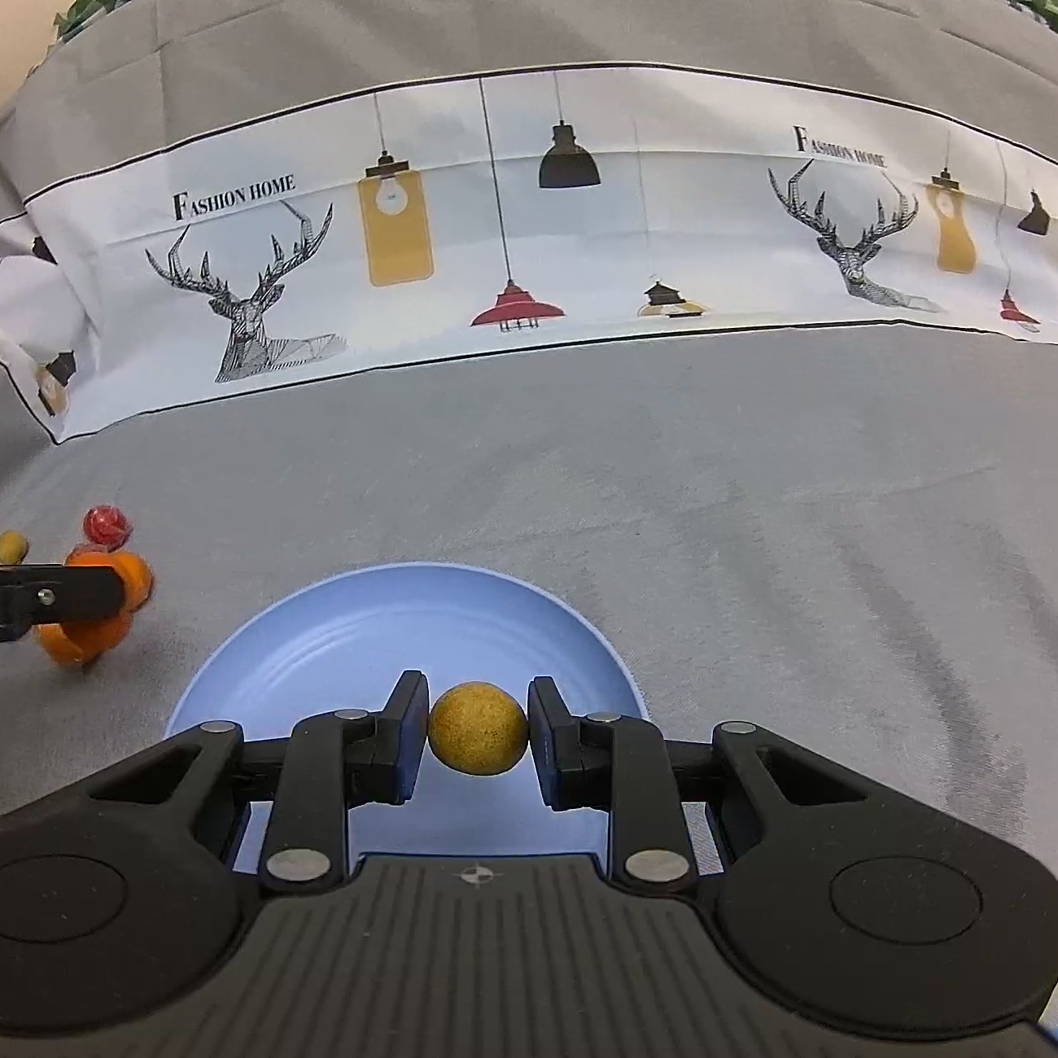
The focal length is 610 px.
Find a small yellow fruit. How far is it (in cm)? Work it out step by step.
Location: (478, 729)
Edge pixels: (478, 682), (478, 775)
Size in pixels = 775 - 682 = 93 px
True size ≈ 2.0 cm
Distance from the camera = focal length × true size / size in pixels = 610 × 2.0 / 93 = 13.1 cm
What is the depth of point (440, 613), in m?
0.281
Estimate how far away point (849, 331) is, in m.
0.446
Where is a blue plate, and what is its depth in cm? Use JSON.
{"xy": [338, 640], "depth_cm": 27.9}
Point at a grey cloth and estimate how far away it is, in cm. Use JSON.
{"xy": [862, 541], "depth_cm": 28.6}
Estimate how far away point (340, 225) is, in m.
0.510
